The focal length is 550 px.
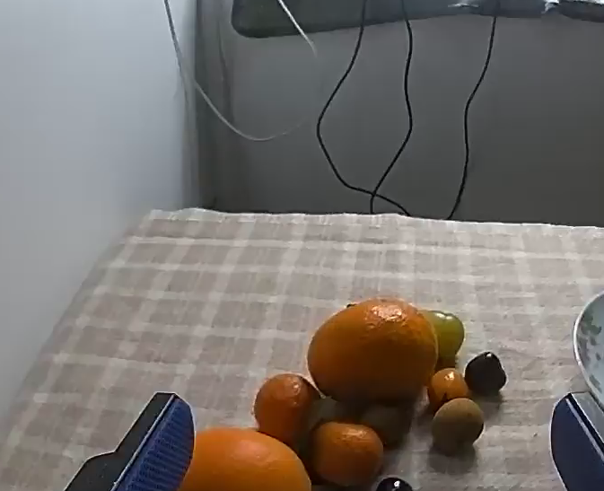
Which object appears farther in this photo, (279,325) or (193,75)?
(193,75)

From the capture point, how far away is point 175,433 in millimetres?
110

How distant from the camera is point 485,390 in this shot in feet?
1.049

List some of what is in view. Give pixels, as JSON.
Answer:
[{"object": "greenish round fruit", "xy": [446, 332]}]

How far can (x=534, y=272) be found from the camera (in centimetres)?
42.8

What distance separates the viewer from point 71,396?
0.337m

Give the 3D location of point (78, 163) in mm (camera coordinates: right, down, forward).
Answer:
(-199, -71, 457)

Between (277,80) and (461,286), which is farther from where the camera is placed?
(277,80)

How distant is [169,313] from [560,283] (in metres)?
0.311

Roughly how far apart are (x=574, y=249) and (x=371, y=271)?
0.621ft

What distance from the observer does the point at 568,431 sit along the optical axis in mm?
96

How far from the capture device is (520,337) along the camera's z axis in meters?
0.363

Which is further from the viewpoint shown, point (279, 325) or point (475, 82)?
point (475, 82)

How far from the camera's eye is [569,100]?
0.681 metres

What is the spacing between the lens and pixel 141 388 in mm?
343

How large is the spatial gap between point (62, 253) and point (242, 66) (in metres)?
0.410

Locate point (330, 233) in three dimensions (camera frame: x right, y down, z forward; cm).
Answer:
(2.5, -1.0, 49.0)

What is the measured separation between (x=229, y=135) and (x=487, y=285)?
0.494 meters
